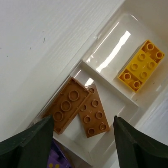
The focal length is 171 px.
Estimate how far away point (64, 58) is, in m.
0.221
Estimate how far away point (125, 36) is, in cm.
22.7
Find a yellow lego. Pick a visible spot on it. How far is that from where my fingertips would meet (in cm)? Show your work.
Where the fingertips would meet: pixel (82, 119), depth: about 14.9 cm
Yellow lego: pixel (141, 66), depth: about 21.3 cm
Ahead = object depth - fingertip depth = 21.3 - 14.9 = 6.4 cm
Right of the fingertips: about 7.0 cm
Down from the fingertips: about -5.9 cm
Total distance = sqrt(ahead^2 + right^2 + down^2) = sqrt(6.4^2 + 7.0^2 + (-5.9)^2) = 11.2 cm
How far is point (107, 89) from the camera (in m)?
0.220
